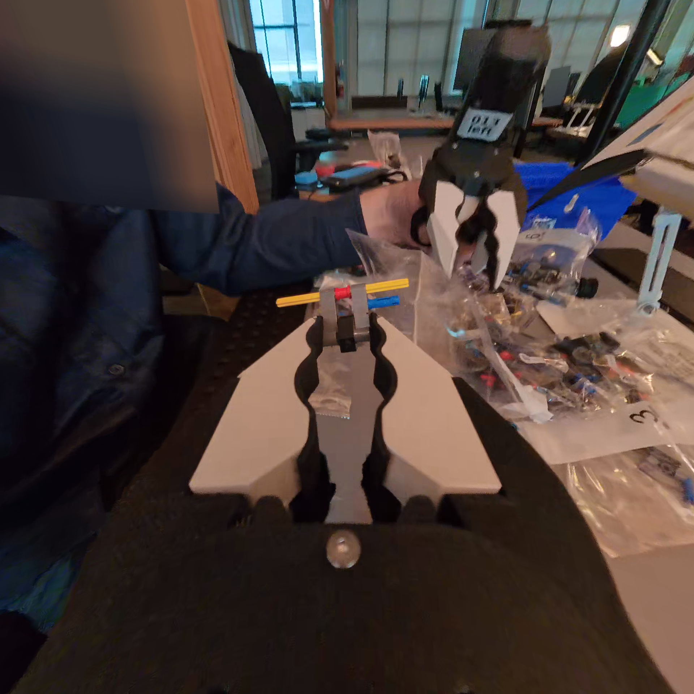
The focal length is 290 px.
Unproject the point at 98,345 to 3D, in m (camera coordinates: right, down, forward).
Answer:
(-0.256, -0.001, 0.301)

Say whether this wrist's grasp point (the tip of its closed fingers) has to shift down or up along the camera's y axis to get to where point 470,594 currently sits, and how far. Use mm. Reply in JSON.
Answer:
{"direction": "down", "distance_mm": 53}

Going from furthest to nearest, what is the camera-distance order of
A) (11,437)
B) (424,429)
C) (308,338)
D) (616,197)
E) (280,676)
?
(616,197) > (11,437) > (308,338) > (424,429) > (280,676)

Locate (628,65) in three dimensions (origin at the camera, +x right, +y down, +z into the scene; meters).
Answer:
(0.744, -0.743, 0.768)

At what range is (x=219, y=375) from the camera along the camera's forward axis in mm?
308

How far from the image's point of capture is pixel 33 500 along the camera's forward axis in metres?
0.294

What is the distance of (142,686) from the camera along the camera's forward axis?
0.036m

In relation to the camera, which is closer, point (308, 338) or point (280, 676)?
point (280, 676)

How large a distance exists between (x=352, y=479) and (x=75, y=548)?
0.969ft

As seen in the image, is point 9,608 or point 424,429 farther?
point 9,608

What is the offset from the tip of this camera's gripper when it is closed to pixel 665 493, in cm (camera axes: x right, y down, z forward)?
(24.4, 12.7, 7.1)

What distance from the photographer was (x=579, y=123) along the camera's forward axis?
2532 millimetres

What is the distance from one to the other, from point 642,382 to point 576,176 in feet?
1.073

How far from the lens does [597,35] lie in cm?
486.9

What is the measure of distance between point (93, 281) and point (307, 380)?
0.323 metres

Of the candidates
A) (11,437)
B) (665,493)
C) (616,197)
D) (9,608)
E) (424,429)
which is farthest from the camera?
(616,197)

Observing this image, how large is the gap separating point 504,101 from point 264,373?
0.988ft

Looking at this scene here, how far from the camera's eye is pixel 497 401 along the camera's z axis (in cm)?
29.1

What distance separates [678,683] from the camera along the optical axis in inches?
6.11

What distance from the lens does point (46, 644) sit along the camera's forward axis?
4.3 centimetres

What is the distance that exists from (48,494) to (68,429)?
0.085m

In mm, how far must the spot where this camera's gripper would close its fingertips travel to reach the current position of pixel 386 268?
146

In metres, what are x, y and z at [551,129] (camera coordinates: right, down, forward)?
(1.896, -2.020, 2.705)

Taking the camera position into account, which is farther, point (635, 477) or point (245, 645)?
point (635, 477)

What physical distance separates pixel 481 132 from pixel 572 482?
0.318 m

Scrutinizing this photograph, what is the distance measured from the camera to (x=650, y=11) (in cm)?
70.2

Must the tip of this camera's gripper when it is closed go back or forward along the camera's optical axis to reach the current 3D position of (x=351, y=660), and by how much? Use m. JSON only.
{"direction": "back", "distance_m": 0.114}
